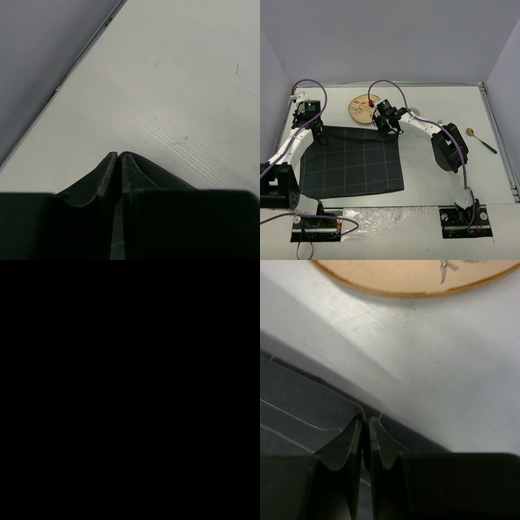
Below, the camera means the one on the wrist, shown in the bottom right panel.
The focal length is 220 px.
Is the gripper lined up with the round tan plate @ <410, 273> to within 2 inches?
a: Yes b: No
b
